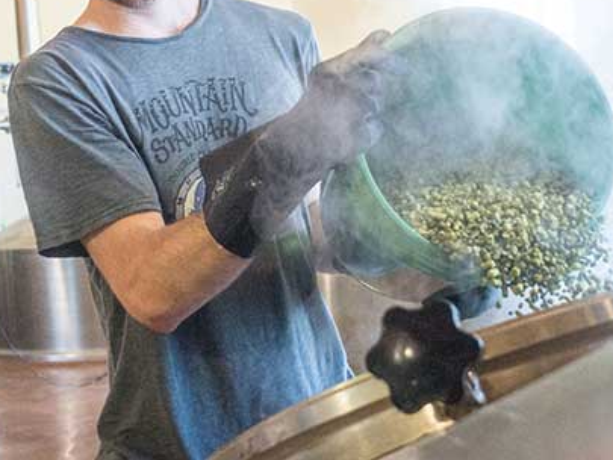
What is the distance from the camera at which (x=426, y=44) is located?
4.29ft

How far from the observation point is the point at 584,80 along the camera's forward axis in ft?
4.34

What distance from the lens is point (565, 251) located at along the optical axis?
1.32 metres

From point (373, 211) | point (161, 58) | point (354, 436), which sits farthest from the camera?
point (161, 58)

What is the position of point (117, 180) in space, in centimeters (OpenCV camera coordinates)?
(-21, -5, 138)

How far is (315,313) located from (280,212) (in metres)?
0.39

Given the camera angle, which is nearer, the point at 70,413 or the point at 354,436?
the point at 354,436

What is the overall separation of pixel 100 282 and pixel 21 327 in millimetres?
7318

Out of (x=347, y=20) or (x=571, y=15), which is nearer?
(x=571, y=15)

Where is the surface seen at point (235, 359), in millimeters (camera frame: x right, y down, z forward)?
(-81, 146, 1448)

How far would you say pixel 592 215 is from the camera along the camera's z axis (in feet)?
4.50

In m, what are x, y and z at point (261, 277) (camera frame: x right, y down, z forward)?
(-0.05, 0.05, 1.46)

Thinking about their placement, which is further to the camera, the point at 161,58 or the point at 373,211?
the point at 161,58

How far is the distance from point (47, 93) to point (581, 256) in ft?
1.99

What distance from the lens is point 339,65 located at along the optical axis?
3.78ft

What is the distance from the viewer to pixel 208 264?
1.24 m

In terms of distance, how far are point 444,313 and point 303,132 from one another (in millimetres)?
349

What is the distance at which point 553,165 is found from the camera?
1.42m

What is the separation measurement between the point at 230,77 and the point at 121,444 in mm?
447

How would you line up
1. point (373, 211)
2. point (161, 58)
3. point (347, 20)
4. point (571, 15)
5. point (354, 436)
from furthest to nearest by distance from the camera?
point (347, 20)
point (571, 15)
point (161, 58)
point (373, 211)
point (354, 436)

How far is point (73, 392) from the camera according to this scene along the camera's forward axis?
6809 mm

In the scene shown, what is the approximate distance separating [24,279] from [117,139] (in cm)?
728

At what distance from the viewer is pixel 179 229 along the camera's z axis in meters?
1.26
